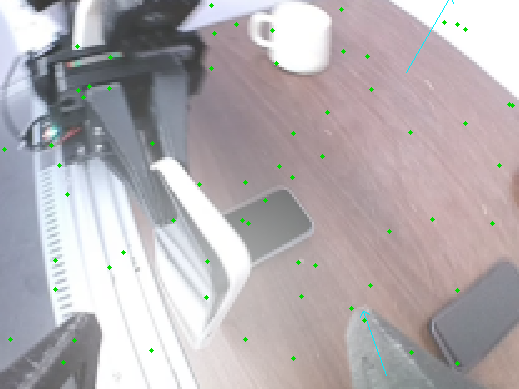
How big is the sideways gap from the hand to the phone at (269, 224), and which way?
I'd say 56 mm to the right.

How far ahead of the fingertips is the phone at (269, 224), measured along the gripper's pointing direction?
The phone at (269, 224) is 256 mm ahead.

